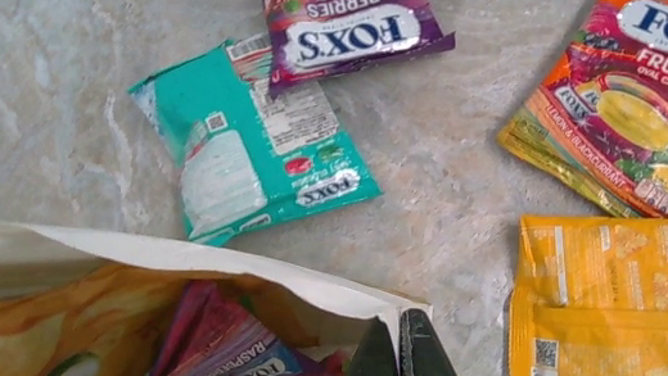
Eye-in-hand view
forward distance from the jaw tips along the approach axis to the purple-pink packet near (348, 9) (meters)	0.304
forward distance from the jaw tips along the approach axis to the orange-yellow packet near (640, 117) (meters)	0.234
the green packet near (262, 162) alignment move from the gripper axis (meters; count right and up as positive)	-0.091, -0.082
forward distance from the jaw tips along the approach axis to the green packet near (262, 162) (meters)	0.233
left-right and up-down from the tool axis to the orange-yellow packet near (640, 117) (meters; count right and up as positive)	0.158, -0.049
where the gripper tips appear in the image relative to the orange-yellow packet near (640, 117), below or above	below
